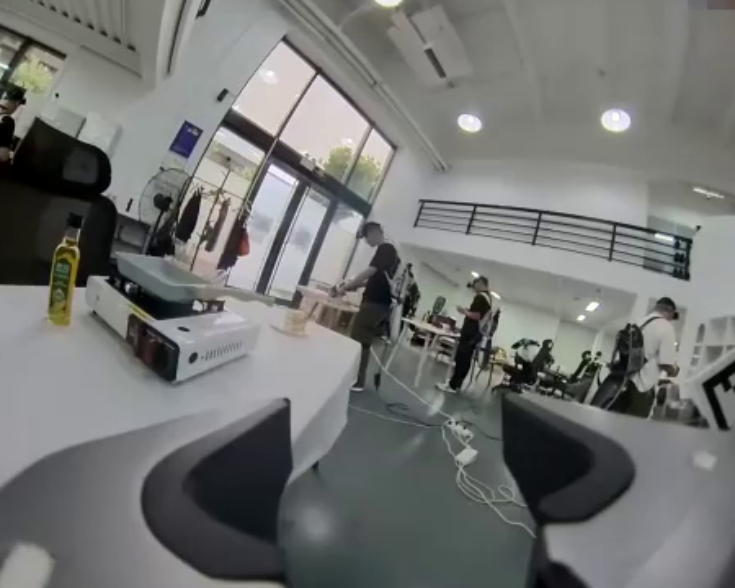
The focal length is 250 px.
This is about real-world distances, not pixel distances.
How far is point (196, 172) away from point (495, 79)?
17.490ft

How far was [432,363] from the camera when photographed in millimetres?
4519

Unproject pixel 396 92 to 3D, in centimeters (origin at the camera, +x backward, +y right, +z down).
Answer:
(-417.3, 48.5, -418.2)

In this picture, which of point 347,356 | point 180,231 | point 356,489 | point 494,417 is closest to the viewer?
point 347,356

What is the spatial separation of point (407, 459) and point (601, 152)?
6351 millimetres

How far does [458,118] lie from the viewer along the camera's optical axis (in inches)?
181.03

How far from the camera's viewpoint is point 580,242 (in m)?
3.620

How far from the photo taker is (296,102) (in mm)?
3704

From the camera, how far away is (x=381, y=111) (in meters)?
4.585

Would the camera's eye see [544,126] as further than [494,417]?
Yes

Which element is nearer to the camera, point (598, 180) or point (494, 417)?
point (494, 417)

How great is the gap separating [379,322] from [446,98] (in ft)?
16.703

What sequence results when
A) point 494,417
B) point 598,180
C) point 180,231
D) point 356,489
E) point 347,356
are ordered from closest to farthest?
point 347,356 < point 356,489 < point 494,417 < point 180,231 < point 598,180

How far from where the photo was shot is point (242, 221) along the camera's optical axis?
3.617 metres

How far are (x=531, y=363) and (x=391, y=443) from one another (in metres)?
3.125

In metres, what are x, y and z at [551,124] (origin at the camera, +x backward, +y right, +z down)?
(-3.479, 3.601, -3.417)

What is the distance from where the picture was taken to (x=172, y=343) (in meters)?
0.346

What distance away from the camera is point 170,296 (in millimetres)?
415

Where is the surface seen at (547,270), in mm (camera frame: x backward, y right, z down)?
(-3921, 3408, -430)

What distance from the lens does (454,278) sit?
6.522 meters

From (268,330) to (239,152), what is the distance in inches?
152.54

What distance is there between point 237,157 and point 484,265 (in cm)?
523.2

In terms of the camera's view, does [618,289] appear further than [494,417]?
Yes
